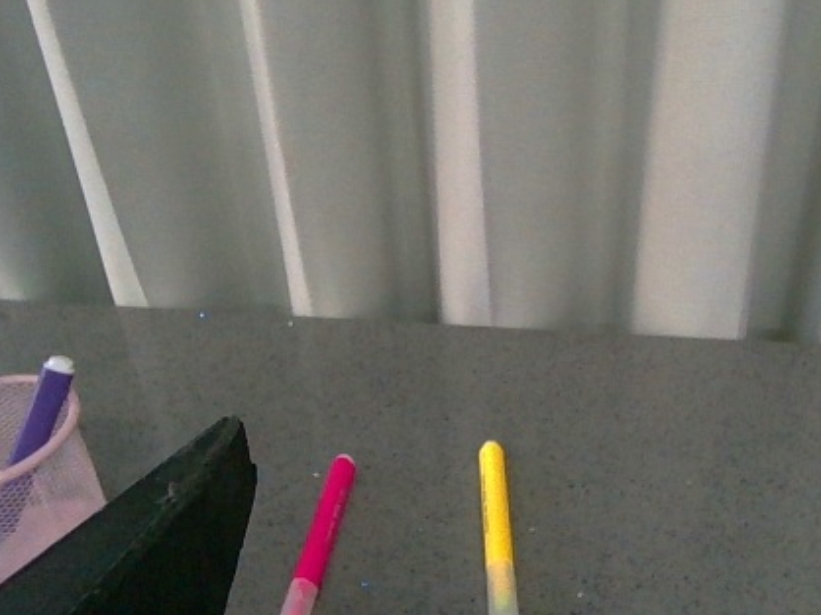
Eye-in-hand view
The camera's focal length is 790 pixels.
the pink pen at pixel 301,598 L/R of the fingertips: left
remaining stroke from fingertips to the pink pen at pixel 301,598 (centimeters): 19
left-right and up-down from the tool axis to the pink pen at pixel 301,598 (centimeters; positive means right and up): (-11, -29)
